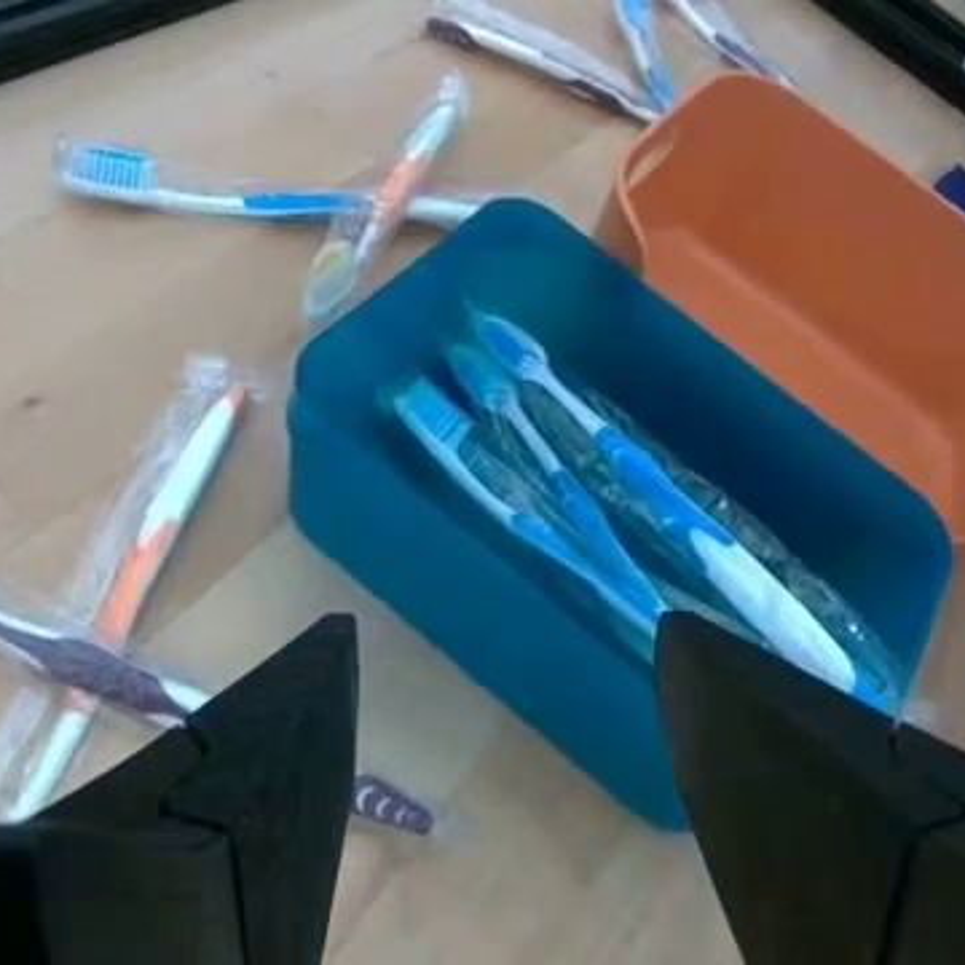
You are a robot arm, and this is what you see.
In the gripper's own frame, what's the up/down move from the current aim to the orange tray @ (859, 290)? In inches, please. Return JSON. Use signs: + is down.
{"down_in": -0.3}
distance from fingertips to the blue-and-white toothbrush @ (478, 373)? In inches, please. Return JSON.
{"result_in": 8.1}
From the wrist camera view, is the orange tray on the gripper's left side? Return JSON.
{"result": false}
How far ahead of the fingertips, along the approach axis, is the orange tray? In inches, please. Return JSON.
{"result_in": 11.6}
